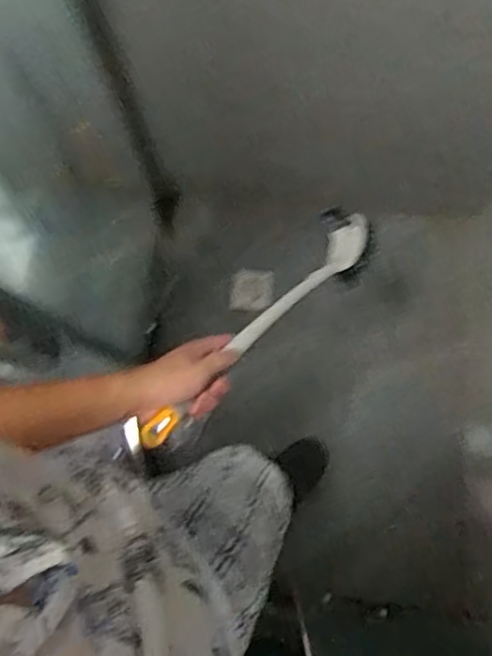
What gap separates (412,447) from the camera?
1.405m

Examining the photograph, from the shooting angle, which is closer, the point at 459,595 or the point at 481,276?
the point at 459,595

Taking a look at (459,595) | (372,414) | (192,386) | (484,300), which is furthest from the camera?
(372,414)

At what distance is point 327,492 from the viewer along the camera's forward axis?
4.884 feet

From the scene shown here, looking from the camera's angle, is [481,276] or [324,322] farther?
[324,322]

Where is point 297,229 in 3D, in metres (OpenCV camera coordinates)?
(0.132, -0.254, 1.536)

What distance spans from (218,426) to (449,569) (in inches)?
25.46

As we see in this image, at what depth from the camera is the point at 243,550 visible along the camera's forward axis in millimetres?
702

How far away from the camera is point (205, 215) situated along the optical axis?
1.471 metres

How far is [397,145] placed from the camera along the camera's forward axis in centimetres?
122.4

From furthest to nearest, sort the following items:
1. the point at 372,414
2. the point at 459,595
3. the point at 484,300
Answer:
1. the point at 372,414
2. the point at 484,300
3. the point at 459,595

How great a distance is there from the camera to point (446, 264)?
1.414 metres

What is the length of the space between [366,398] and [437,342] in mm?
225

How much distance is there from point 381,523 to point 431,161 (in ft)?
2.699

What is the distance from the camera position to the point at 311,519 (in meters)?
1.479

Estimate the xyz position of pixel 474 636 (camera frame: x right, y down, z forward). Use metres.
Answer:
(0.431, 0.581, 1.128)

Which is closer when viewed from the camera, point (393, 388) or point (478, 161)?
point (478, 161)

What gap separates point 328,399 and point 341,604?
1.555ft

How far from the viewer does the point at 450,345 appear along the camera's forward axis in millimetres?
1391

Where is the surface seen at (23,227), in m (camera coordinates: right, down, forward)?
(-0.417, -0.189, 1.143)

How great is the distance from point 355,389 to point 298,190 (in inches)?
20.28

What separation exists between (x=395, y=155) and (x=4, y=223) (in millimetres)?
790

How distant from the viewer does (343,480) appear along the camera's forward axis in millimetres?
1479
